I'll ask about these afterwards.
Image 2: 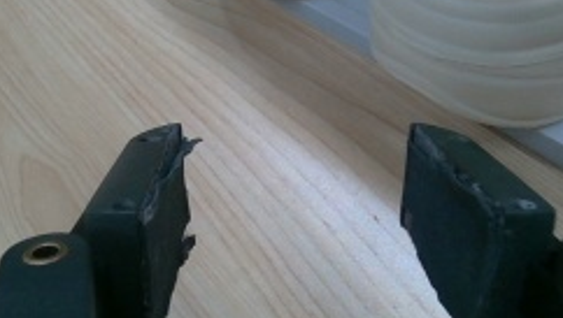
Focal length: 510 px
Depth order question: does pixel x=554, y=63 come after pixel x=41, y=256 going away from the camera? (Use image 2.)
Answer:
Yes.
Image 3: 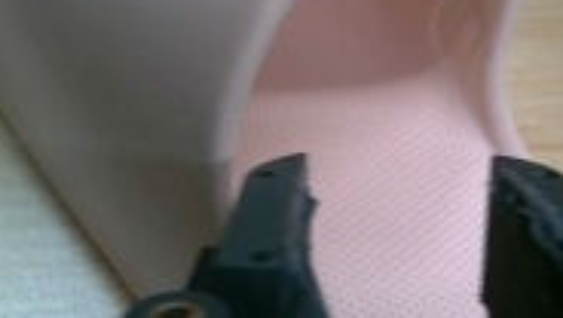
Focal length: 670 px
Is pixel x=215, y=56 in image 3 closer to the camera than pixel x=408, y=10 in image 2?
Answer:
Yes.
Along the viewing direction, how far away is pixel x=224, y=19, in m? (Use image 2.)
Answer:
Roughly 0.250 m.
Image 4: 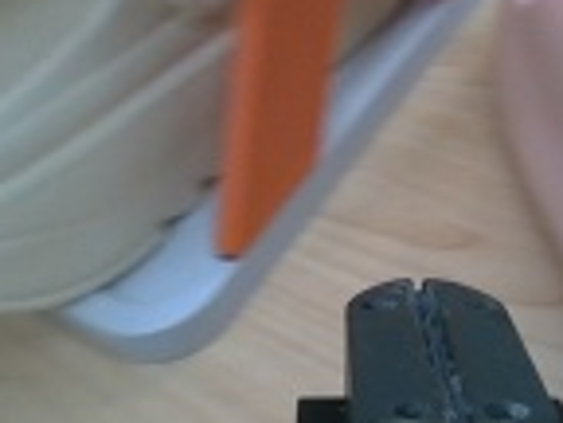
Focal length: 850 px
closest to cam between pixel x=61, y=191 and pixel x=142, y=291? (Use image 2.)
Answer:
Pixel x=142, y=291.
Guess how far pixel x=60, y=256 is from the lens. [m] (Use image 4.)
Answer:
Roughly 0.207 m.
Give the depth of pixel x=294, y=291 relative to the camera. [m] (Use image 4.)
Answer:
Roughly 0.218 m.
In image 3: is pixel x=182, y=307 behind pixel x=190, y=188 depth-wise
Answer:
No.
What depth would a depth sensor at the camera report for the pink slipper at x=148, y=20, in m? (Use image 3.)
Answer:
Roughly 0.111 m.
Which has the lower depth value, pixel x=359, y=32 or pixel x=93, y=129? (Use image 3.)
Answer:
Pixel x=93, y=129.
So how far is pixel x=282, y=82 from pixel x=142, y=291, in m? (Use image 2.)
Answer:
Roughly 0.161 m.
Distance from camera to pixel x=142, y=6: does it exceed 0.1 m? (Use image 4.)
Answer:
Yes.
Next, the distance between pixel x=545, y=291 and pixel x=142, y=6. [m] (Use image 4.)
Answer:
Roughly 0.114 m.
